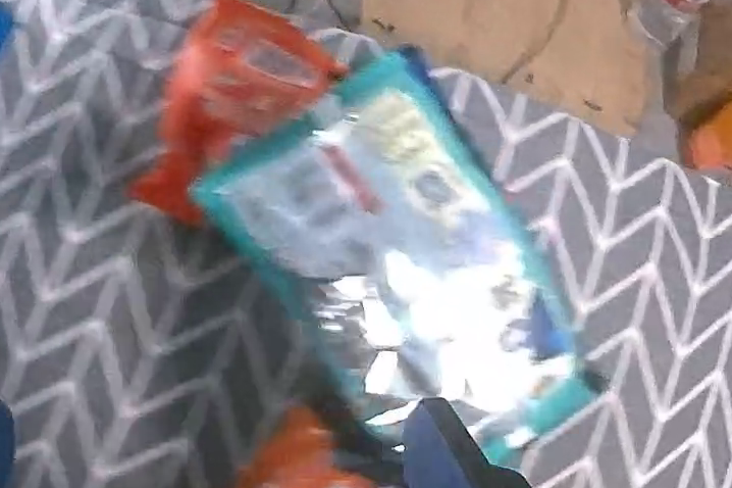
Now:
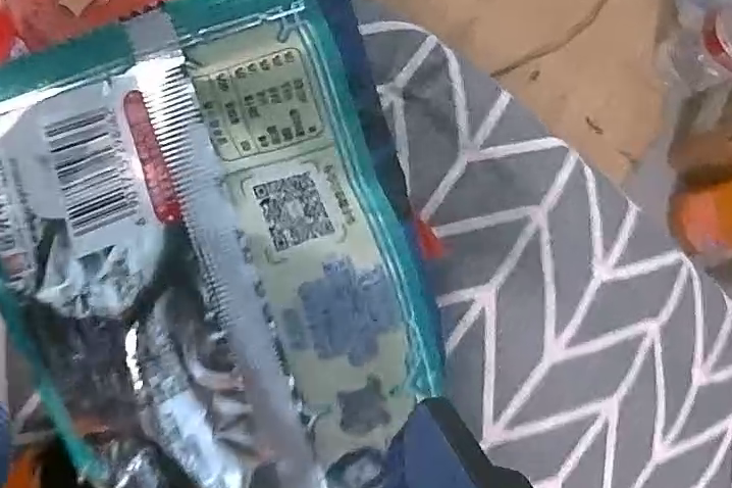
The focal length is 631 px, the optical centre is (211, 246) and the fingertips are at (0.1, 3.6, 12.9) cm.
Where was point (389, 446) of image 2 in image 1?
[526, 316]
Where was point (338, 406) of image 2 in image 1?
[490, 295]
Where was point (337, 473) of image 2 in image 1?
[502, 340]
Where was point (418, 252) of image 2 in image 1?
[505, 201]
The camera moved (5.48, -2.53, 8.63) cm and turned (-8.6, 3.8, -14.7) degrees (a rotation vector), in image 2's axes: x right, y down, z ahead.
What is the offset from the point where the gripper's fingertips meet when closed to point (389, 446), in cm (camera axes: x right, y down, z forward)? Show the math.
In image 1: (526, 316)
Lens distortion: large, but it has little effect on this depth
Without the rotation = (526, 316) rotated by (8.6, -3.8, 14.7) degrees = (457, 290)
Disparity in y = 290 - 446 = -156 px
Pixels from centre = 290 - 246 = 44 px
Depth = (focal length · move down - pixels from centre · move ahead) / disparity = (631 · (-2.53) - 44 · 8.63) / (-156) = (-1596.43 - 379.72) / (-156) = -1976.15 / (-156) = 12.7 cm
Right of the camera ≈ 3.8 cm
Down from the camera ≈ 4.3 cm
From the fingertips = (right, down, depth) - fingertips = (3.8, 4.3, 12.7) - (0.1, 3.6, 12.9) = (3.7, 0.7, -0.2) cm
Between the fingers? maybe
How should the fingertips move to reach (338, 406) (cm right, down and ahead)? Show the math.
In image 1: (490, 295)
Lens distortion: large, but it has little effect on this depth
Without the rotation = (490, 295) rotated by (8.6, -3.8, 14.7) degrees = (431, 263)
Disparity in y = 263 - 406 = -143 px
Pixels from centre = 263 - 246 = 17 px
Depth = (focal length · move down - pixels from centre · move ahead) / disparity = (631 · (-2.53) - 17 · 8.63) / (-143) = (-1596.43 - 146.71) / (-143) = -1743.14 / (-143) = 12.2 cm
Right of the camera ≈ 2.6 cm
Down from the camera ≈ 3.2 cm
From the fingertips = (right, down, depth) - fingertips = (2.6, 3.2, 12.2) - (0.1, 3.6, 12.9) = (2.5, -0.4, -0.7) cm
Between the fingers? maybe
